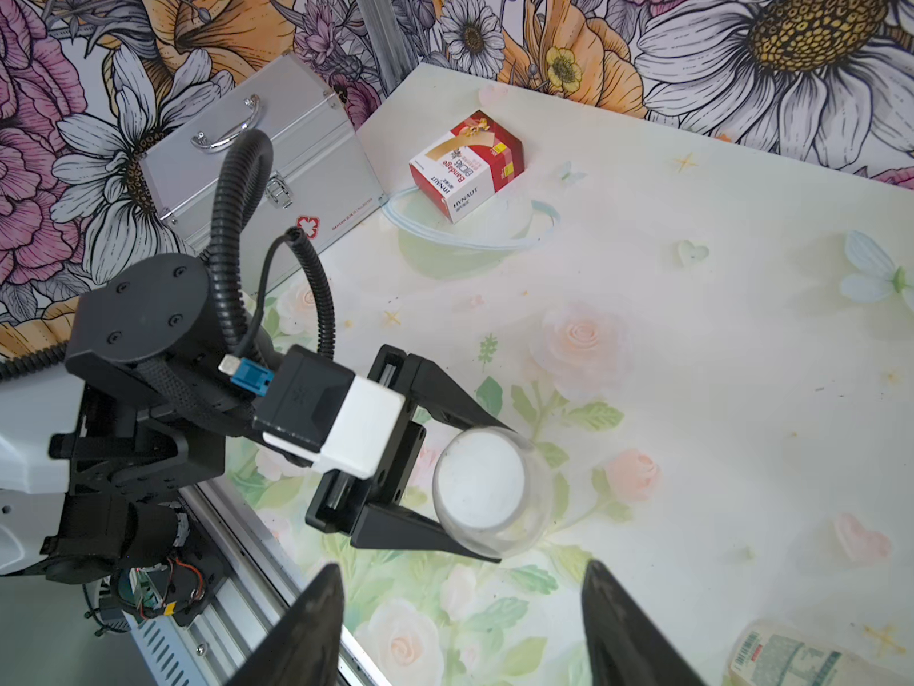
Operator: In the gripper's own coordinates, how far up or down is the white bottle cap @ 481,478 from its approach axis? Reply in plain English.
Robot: The up/down offset of the white bottle cap @ 481,478 from the tool axis, in the tool frame, is 0.025m down.
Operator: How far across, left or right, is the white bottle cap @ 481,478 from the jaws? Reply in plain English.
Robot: Relative to the jaws, the side-to-side position of the white bottle cap @ 481,478 is 0.007m right.
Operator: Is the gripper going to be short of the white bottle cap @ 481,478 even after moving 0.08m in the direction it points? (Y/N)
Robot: N
